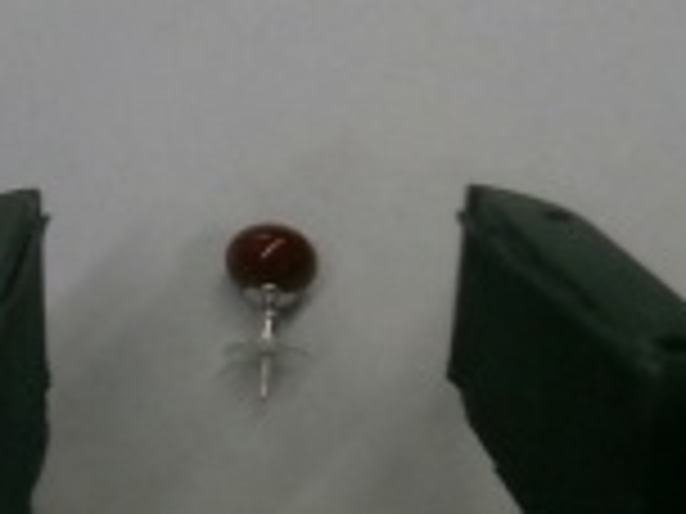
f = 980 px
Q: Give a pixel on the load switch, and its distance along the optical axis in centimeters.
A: I can't spot any load switch.
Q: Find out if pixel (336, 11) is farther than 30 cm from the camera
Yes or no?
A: no
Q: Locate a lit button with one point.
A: There isn't a lit button in this view.
